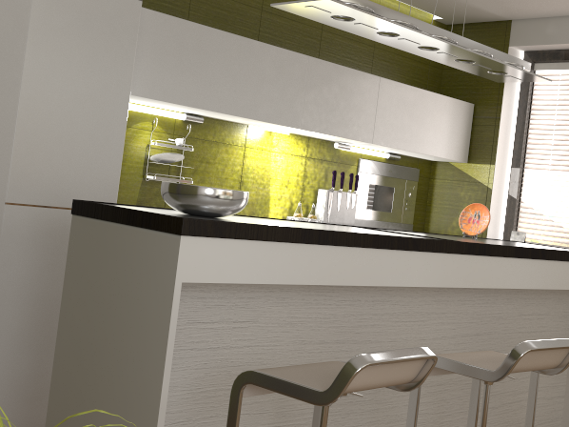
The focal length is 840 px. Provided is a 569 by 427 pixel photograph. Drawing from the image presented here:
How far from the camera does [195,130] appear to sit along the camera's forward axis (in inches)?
189

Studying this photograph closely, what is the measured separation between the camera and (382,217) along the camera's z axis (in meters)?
5.96

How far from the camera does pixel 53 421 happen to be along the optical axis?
3011mm

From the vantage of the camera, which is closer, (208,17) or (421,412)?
(421,412)

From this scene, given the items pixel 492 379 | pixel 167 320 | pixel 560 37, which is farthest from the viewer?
pixel 560 37

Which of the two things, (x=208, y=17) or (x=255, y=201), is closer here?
(x=208, y=17)

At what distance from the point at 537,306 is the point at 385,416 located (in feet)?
4.10

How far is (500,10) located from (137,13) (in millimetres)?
2799

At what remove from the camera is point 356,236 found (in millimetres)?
3090

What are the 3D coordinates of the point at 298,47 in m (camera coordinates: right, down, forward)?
(0.09, -1.04, 5.27)

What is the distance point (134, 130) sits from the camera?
4530 mm

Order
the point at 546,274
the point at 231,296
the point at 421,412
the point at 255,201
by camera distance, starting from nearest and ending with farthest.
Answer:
the point at 231,296 < the point at 421,412 < the point at 546,274 < the point at 255,201

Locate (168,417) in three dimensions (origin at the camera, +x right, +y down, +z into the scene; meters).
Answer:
(-0.38, 0.68, 2.86)

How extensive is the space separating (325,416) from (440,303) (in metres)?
1.51

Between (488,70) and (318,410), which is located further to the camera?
(488,70)

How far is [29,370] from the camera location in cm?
376

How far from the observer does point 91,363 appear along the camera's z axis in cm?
286

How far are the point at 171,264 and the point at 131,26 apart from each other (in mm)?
1720

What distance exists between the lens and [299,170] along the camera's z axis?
17.7 ft

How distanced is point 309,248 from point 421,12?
3.61 m

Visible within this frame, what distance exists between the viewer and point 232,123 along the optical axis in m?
4.98

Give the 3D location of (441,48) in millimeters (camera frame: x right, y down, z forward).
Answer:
(709, -748, 3772)

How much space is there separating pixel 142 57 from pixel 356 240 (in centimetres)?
165
